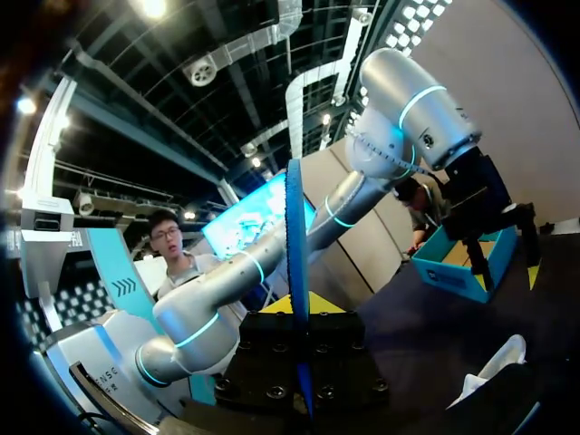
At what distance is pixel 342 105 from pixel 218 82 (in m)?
4.682

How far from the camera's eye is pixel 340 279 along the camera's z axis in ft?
6.336

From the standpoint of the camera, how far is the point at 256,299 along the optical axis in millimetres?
2003

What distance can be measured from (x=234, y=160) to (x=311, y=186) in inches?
230.47

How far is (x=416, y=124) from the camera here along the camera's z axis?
18.0 cm

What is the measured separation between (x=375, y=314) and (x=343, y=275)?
3.987 ft

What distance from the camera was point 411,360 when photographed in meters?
0.385

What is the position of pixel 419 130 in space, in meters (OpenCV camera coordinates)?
(0.142, -0.112, 0.182)

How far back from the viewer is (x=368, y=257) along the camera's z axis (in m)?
2.045

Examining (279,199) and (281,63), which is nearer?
(279,199)

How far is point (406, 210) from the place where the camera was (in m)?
2.227

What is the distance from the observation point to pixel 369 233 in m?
2.128

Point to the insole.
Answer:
(295, 272)

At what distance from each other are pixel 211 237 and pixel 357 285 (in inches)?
63.33

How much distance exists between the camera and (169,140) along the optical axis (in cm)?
415.9

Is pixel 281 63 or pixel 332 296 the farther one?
pixel 281 63

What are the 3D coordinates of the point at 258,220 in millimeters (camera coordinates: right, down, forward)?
(-426, -21, 1809)

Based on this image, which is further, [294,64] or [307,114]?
[307,114]
